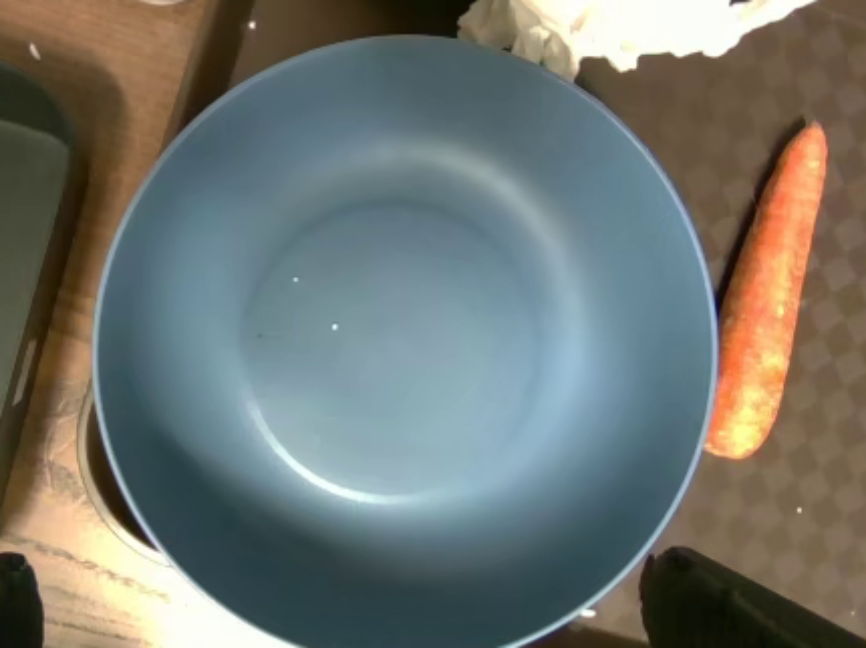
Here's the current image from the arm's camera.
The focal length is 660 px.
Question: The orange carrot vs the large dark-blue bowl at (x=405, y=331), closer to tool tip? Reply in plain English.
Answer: When the orange carrot and the large dark-blue bowl are compared by distance to the fingertips, the closer is the large dark-blue bowl.

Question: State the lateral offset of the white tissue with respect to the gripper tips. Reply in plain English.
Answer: Taken left-right from the claw, the white tissue is located 80 millimeters right.

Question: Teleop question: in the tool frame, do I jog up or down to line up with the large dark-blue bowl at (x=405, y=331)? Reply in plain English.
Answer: In the gripper's own frame, pointing straight at the large dark-blue bowl at (x=405, y=331) requires the gripper to move down.

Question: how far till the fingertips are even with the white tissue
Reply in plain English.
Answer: The white tissue lies ahead of the gripper tips, along the gripper axis, by 192 millimeters.

